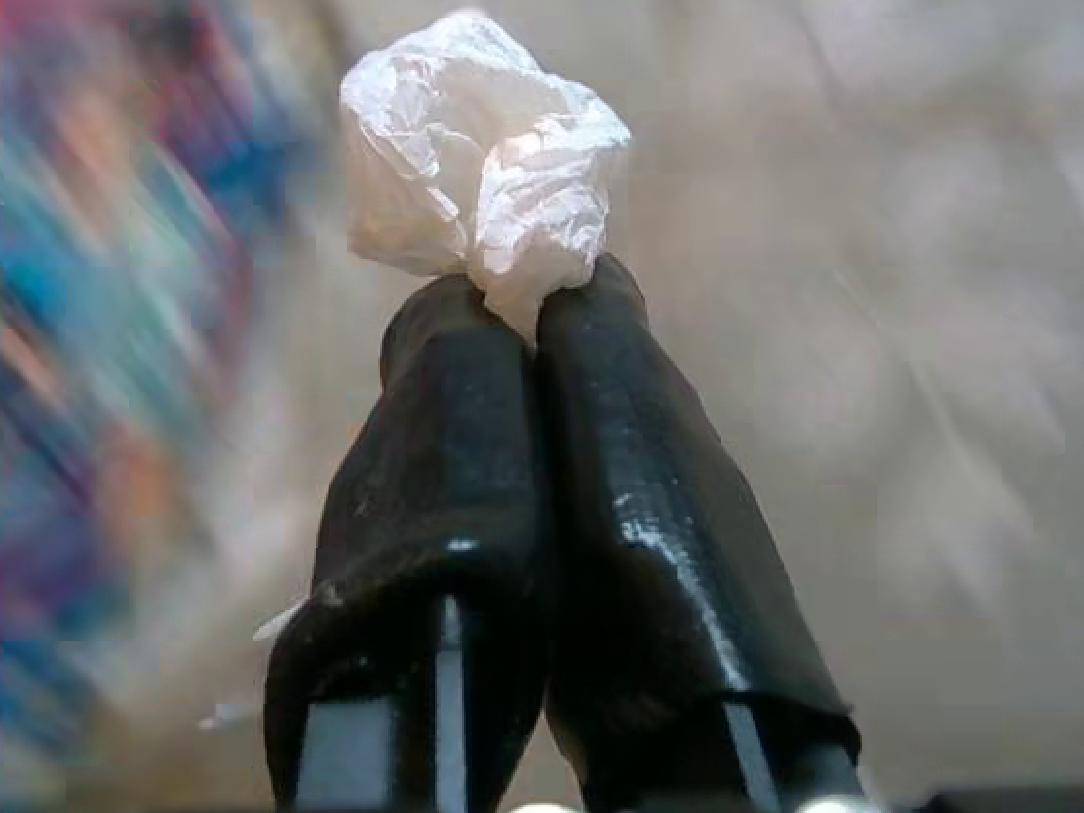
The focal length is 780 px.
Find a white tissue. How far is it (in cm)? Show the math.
Position in the image: (484, 156)
Edge pixels: (341, 93), (605, 228)
Size in pixels = sqrt((605 - 341)**2 + (228 - 93)**2) = 297 px
Real size ~ 3.1 cm
Depth = focal length * real size / size in pixels = 780 * 3.1 / 297 = 8.1 cm
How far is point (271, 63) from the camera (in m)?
0.177
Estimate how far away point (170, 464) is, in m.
0.155
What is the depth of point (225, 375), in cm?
16.0
